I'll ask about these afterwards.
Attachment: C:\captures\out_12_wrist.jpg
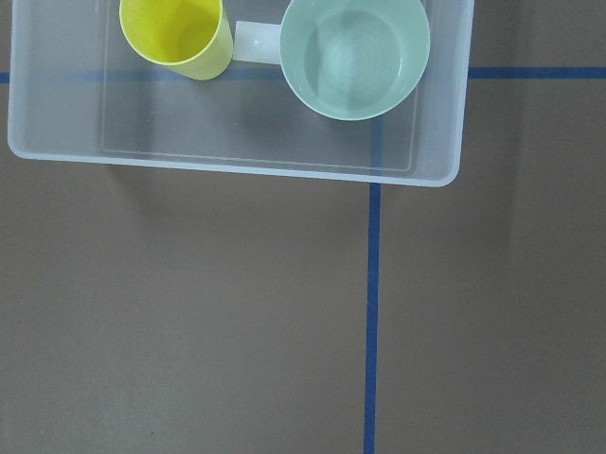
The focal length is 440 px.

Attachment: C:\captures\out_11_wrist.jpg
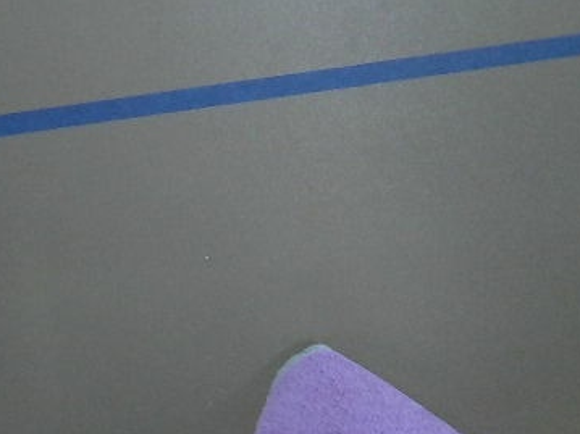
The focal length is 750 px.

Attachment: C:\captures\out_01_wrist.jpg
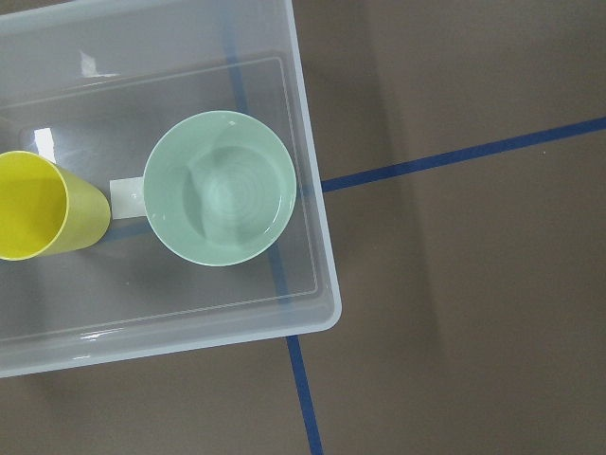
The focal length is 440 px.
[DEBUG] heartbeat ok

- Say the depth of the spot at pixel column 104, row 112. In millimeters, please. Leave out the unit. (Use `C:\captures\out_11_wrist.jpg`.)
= 294
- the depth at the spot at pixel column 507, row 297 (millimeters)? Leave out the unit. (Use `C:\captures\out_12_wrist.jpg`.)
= 401
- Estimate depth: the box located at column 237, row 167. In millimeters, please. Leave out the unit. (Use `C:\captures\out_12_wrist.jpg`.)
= 310
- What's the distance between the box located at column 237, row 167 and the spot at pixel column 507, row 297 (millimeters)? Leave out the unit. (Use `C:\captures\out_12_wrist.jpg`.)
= 270
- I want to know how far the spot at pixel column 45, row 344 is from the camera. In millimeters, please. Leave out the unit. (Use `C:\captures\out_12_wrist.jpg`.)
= 434
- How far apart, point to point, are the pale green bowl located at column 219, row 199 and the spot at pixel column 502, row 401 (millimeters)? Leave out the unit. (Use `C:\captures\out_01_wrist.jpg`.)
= 289
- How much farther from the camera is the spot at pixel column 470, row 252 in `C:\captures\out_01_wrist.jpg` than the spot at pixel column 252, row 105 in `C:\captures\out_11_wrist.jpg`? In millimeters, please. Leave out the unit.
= 66
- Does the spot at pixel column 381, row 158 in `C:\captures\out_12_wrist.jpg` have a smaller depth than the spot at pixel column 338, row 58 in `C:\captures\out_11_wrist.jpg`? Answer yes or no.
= no
